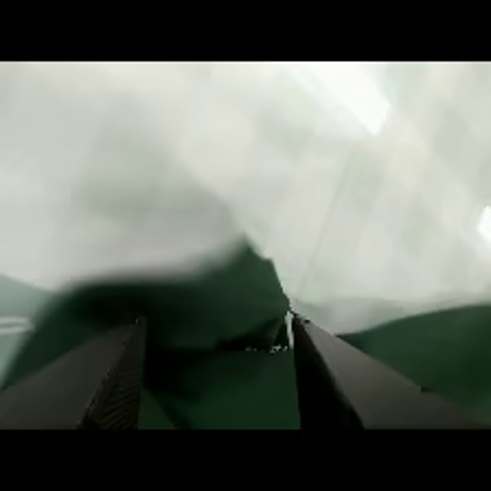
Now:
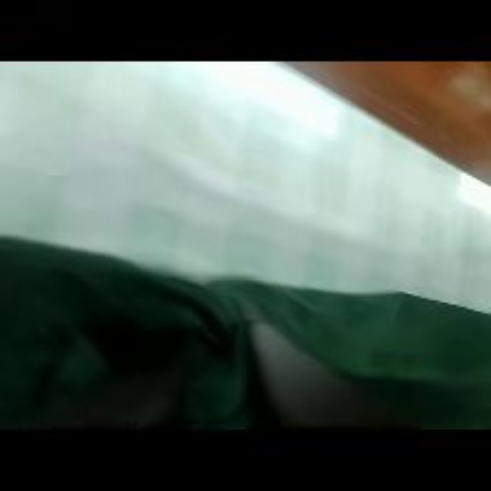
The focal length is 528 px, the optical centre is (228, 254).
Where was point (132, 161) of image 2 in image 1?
out of view
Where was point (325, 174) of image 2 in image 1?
out of view
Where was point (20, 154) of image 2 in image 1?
out of view
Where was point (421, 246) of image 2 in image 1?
out of view
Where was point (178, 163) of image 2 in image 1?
out of view
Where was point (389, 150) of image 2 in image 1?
out of view
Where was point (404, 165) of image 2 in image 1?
out of view
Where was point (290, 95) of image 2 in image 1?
out of view
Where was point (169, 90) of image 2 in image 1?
out of view
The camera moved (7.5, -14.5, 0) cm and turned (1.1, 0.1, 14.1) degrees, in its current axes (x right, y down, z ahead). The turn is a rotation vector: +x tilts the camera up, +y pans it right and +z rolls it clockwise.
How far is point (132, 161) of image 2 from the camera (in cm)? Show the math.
Match in image 1: out of view, so can't triangulate
Depth by eye ≈ 32.7 cm
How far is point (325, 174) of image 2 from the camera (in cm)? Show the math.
Match in image 1: out of view, so can't triangulate
Depth by eye ≈ 43.6 cm
